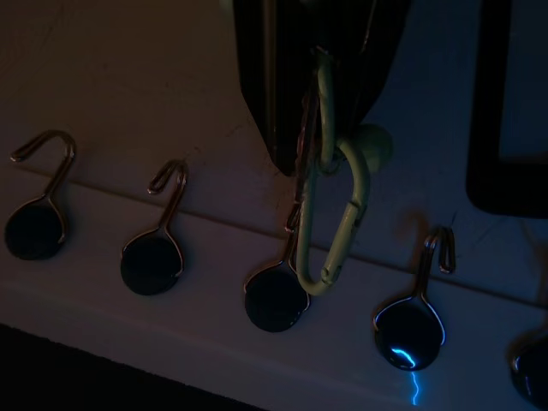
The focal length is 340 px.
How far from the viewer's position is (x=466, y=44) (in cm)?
11.8

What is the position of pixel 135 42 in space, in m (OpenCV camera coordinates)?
(-0.056, -0.069, 0.136)

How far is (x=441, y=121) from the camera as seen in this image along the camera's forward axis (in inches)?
4.60

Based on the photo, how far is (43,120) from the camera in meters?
0.134

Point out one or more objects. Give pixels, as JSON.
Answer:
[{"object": "pale green carabiner", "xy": [342, 214]}]

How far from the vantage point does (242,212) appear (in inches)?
4.71

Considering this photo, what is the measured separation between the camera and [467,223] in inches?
4.39

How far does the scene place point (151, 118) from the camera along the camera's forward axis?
13.0cm

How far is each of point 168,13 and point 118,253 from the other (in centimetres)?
9.7

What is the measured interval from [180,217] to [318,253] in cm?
5.0

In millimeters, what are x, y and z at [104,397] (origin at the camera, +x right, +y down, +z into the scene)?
(-59, 64, 117)

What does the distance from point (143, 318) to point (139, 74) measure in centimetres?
9.4

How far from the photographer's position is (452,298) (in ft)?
0.351

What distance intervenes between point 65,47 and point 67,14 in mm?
14

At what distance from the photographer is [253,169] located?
4.78 inches
